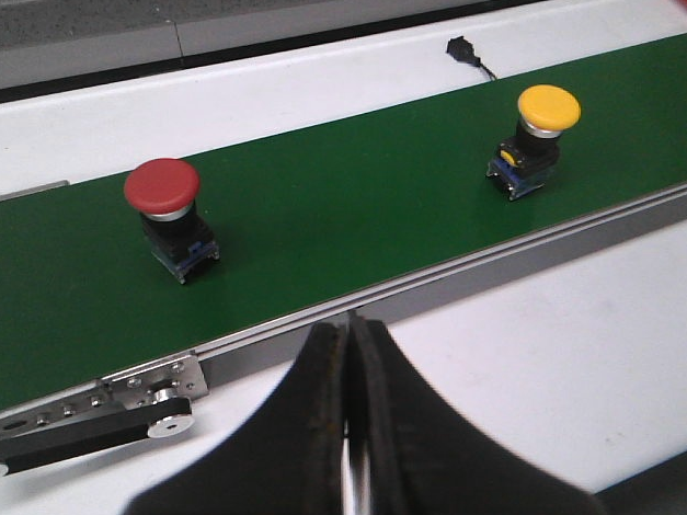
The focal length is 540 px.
Is it the spot at pixel <70, 161> or the spot at pixel <339, 454> that's farther from the camera? Between the spot at pixel <70, 161> and the spot at pixel <339, 454>, the one lying at greater depth is the spot at pixel <70, 161>.
So which is further, the spot at pixel <225, 390> or the spot at pixel <66, 16>? Between the spot at pixel <225, 390> and the spot at pixel <66, 16>, the more distant from the lens is the spot at pixel <66, 16>.
Let me know the depth of the spot at pixel <344, 224>. The camera sees the spot at pixel <344, 224> at a depth of 14.5 inches.
Is the spot at pixel <428, 487> set back farther from the camera than the spot at pixel <252, 204>? Reply YES or NO. NO
How far is the spot at pixel <339, 454> away from the spot at pixel <66, 16>? The segment joining the spot at pixel <339, 454> and the spot at pixel <66, 16> has a length of 19.8 inches.
